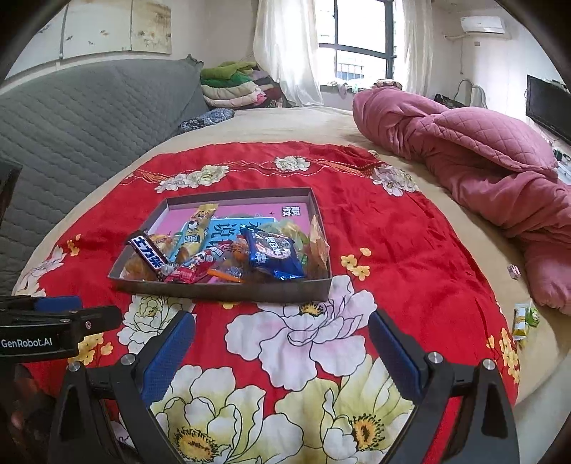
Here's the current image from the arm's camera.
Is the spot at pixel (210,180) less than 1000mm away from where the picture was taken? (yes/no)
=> Yes
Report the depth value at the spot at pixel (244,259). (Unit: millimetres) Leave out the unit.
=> 249
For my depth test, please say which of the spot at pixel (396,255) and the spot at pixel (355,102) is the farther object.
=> spot at pixel (355,102)
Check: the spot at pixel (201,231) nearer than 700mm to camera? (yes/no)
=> Yes
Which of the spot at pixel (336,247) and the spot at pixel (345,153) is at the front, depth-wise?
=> spot at pixel (336,247)
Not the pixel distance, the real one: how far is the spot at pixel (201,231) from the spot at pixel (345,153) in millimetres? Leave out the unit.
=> 435
